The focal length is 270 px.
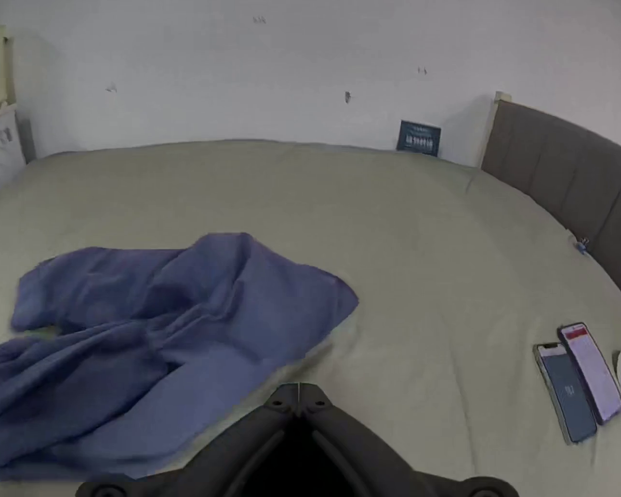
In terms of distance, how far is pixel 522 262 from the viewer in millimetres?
403

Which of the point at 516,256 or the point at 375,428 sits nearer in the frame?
the point at 375,428

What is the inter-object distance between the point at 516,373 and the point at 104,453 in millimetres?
408

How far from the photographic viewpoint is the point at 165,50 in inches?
30.38

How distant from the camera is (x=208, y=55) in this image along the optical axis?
0.805m

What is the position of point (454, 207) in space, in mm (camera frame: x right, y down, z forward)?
(324, -96, 562)

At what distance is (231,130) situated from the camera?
97.4 centimetres

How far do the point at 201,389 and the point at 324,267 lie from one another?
22.2 cm

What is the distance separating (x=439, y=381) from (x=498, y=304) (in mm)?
171

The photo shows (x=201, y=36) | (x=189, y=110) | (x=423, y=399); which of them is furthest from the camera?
(x=189, y=110)

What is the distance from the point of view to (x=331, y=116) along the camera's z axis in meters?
0.957

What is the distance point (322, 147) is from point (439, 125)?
1.652 feet

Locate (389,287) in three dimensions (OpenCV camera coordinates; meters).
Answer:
(0.101, 0.049, 0.337)

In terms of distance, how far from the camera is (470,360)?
252 millimetres

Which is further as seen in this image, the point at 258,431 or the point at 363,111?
the point at 363,111

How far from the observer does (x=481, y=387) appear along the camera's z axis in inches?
8.84

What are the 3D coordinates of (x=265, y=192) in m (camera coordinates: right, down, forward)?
(-0.091, -0.114, 0.543)

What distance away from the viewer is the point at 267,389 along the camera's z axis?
207 millimetres

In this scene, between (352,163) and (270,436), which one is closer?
(270,436)

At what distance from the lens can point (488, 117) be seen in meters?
0.898

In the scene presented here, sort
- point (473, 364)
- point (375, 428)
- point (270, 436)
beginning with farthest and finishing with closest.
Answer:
point (473, 364) > point (375, 428) > point (270, 436)

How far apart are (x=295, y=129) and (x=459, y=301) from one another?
875 millimetres

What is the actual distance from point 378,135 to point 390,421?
3.315 ft
